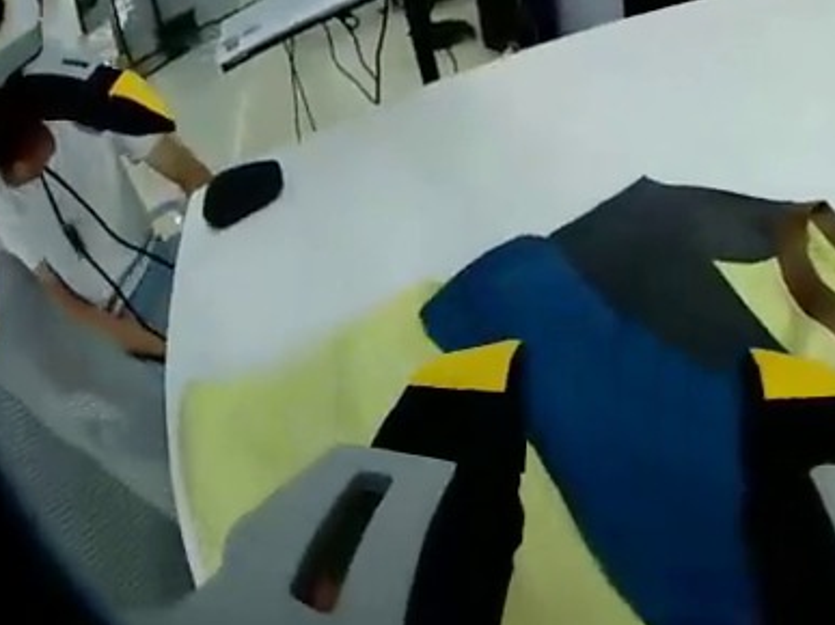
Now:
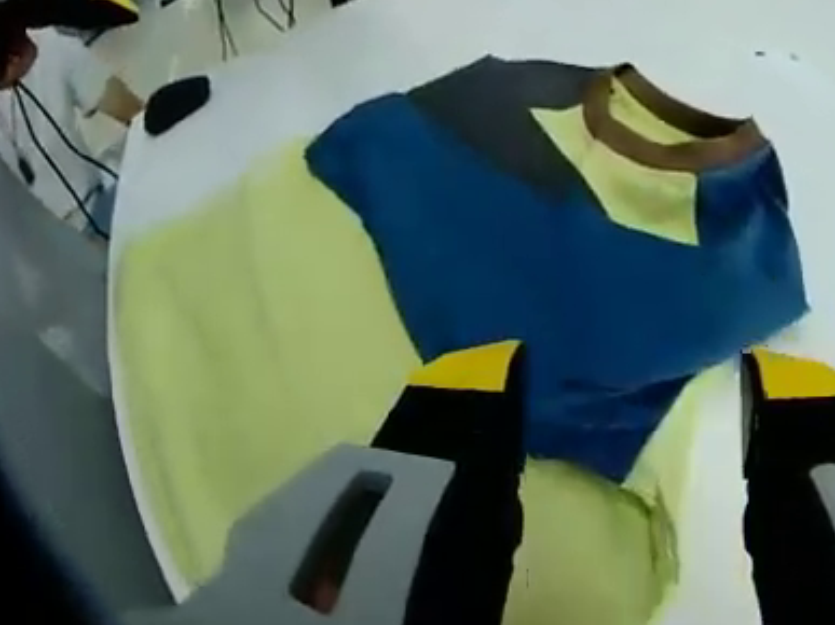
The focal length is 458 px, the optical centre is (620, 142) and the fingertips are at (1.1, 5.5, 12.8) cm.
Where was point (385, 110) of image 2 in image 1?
[526, 262]
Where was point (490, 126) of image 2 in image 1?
[670, 286]
